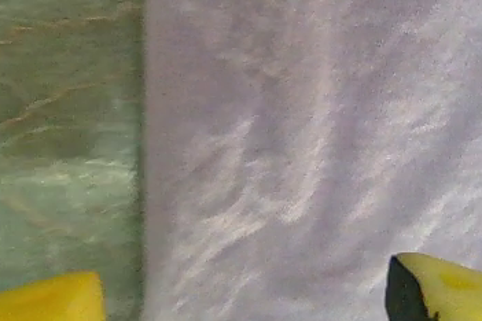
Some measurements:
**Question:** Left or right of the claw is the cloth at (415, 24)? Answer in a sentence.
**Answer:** Horizontally, the cloth at (415, 24) is offset from the gripper to the right.

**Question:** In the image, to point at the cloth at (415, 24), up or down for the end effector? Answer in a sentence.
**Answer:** In the camera picture, the vertical way to aim at the cloth at (415, 24) is up.

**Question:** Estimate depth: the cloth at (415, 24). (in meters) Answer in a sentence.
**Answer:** The photo places the cloth at (415, 24) at a depth of 0.126 metres.

